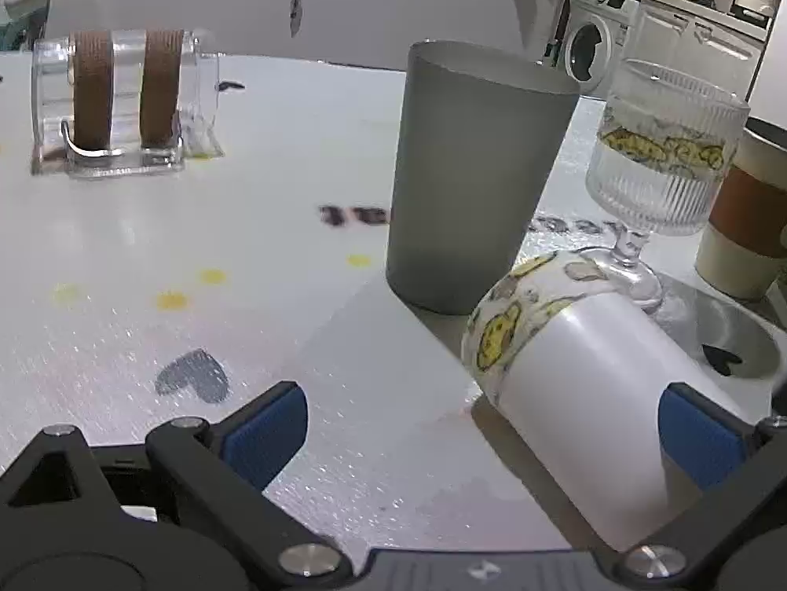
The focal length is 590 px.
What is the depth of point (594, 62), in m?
2.976
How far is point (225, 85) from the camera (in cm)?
48.5
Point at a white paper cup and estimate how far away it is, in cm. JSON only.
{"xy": [778, 181], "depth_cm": 30.6}
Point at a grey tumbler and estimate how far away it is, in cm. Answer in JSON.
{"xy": [485, 117], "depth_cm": 21.8}
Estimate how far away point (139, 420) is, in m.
0.173
